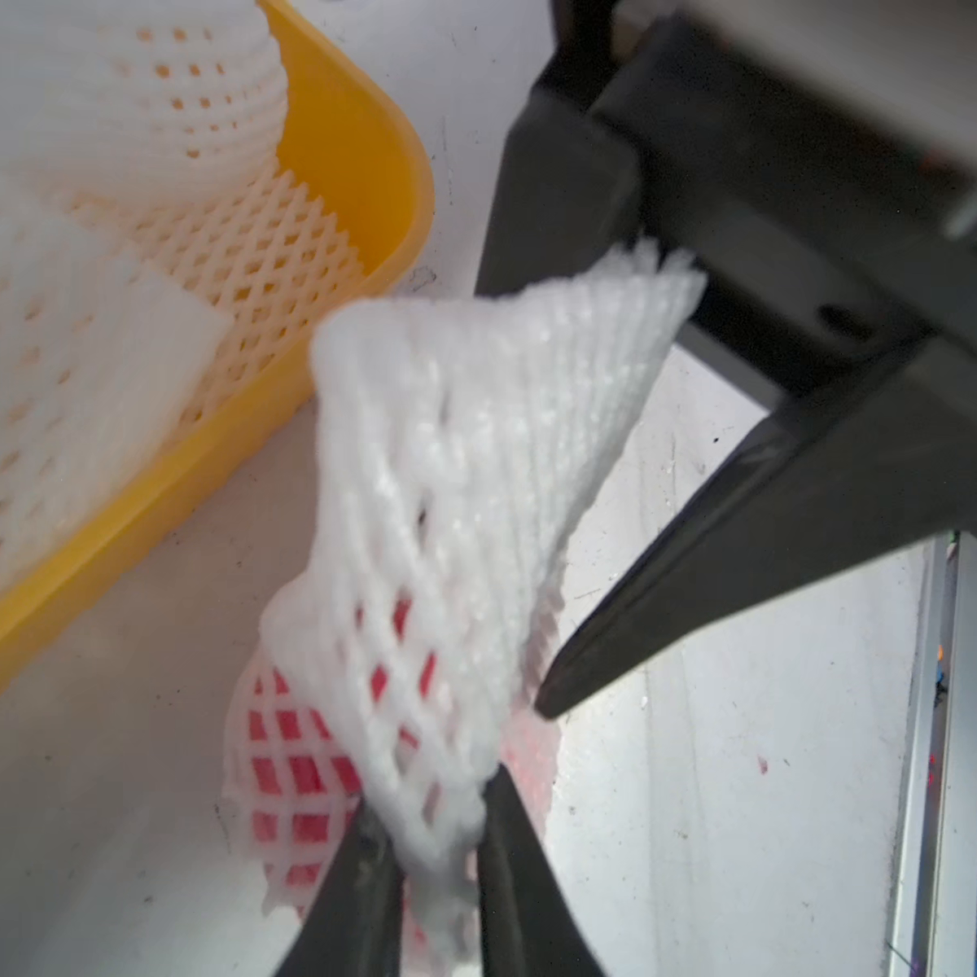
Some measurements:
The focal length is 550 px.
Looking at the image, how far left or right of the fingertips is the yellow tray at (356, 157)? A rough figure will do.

left by 32 millimeters

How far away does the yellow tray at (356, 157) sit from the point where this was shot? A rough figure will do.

191 millimeters

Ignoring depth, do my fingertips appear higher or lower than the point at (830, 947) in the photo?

higher

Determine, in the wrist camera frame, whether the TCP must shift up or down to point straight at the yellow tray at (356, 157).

up

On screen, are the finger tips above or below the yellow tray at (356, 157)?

below

